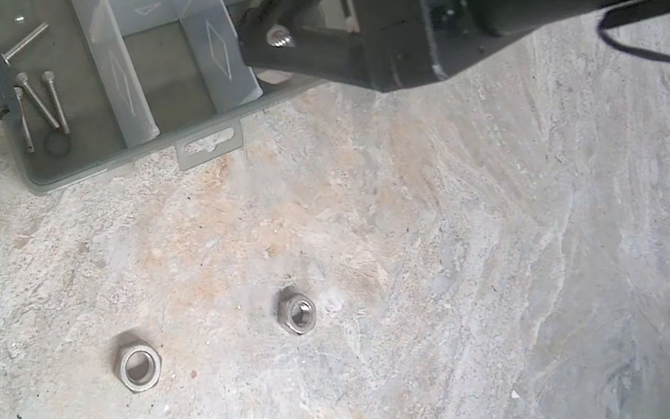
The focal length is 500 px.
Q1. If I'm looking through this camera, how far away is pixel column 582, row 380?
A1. Looks like 46.7 centimetres.

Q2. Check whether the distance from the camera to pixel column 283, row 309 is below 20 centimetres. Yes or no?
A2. no

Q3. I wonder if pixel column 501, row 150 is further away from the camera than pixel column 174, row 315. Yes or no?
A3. yes

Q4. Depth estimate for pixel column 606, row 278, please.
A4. The camera is 50.4 centimetres from pixel column 606, row 278.

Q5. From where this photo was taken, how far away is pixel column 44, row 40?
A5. Approximately 25.5 centimetres.

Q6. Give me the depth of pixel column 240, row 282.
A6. 30.9 centimetres from the camera.

